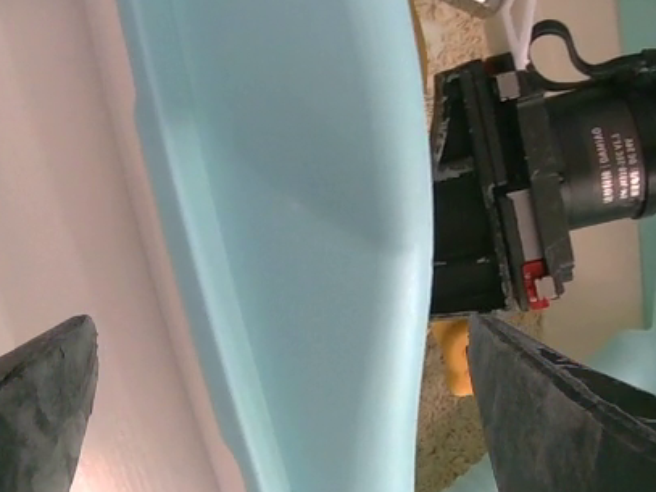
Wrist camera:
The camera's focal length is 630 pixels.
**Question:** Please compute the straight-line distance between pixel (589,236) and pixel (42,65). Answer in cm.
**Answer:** 36

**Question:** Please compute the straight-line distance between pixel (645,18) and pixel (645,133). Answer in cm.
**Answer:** 18

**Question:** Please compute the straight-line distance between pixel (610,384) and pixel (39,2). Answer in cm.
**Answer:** 25

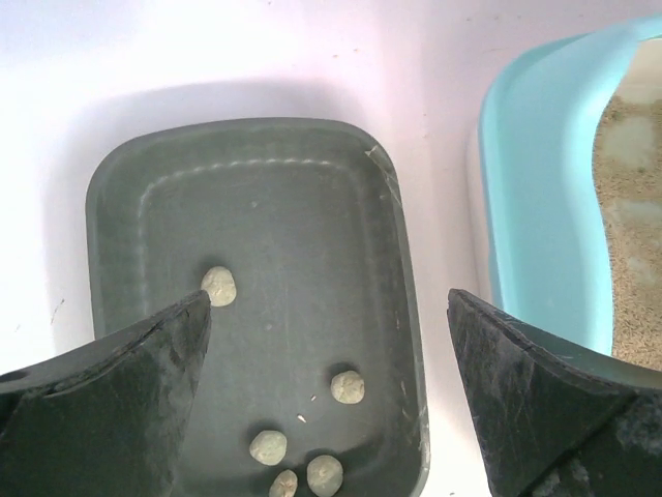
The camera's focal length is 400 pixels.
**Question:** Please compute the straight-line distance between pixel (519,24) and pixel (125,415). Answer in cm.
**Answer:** 51

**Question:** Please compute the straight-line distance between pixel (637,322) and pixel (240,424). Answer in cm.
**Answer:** 43

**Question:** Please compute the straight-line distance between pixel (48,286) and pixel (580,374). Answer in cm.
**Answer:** 42

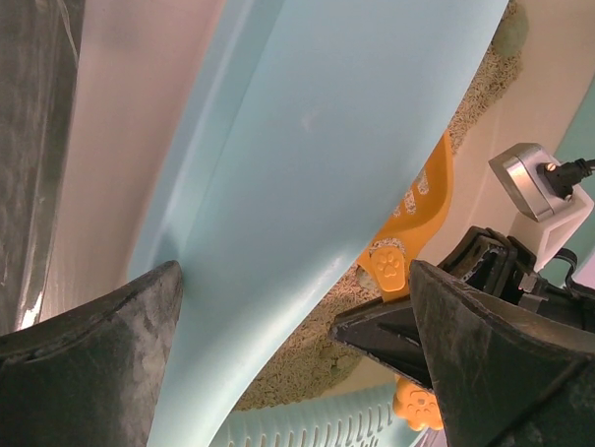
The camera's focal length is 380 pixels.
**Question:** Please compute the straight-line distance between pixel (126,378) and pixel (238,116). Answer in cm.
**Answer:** 9

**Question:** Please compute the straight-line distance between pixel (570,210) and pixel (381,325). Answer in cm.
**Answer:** 13

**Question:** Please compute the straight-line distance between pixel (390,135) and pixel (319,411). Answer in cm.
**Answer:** 24

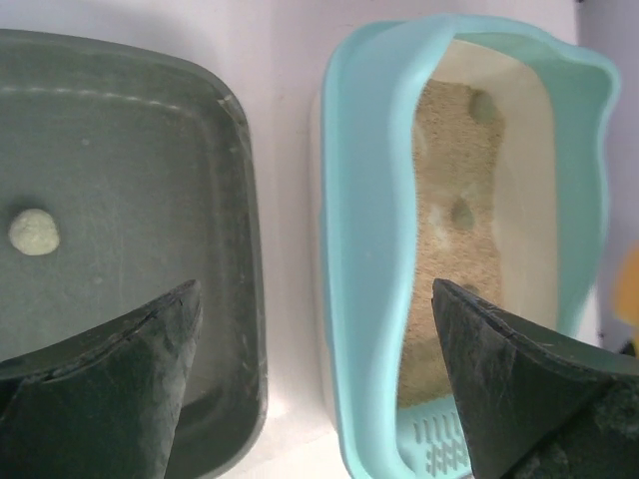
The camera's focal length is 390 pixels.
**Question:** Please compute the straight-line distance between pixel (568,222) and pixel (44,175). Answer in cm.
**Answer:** 55

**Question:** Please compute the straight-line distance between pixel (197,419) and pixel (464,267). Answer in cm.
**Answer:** 37

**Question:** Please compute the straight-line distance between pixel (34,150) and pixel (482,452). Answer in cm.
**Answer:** 37

